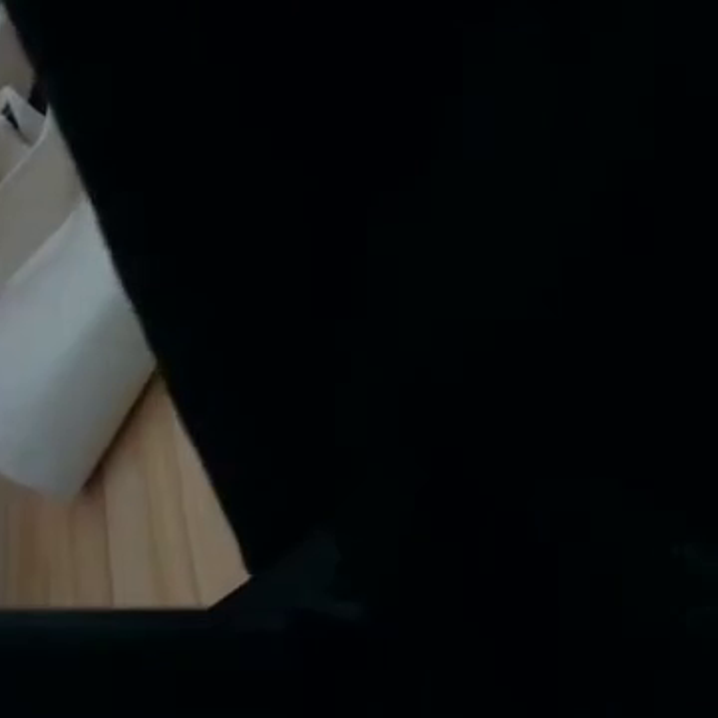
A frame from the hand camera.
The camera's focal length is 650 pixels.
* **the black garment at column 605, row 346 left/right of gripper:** right
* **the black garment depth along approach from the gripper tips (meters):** 0.042
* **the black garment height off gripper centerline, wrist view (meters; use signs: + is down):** -0.010
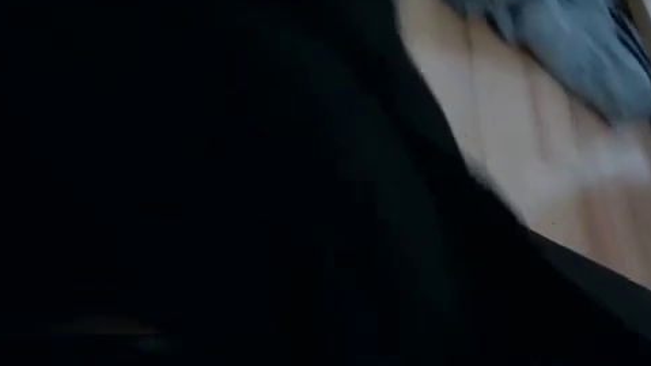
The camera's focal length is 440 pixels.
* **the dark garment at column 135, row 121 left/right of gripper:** left
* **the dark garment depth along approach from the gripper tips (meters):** 0.032
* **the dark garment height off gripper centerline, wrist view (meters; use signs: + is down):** -0.022
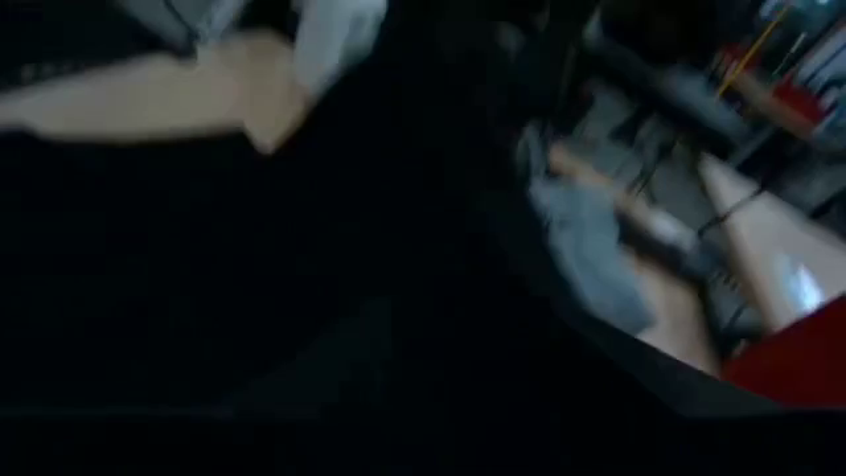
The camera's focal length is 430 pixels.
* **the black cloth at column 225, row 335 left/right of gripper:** left
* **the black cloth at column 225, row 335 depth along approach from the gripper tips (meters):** 0.133
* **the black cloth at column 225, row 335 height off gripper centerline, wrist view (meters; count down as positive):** 0.093
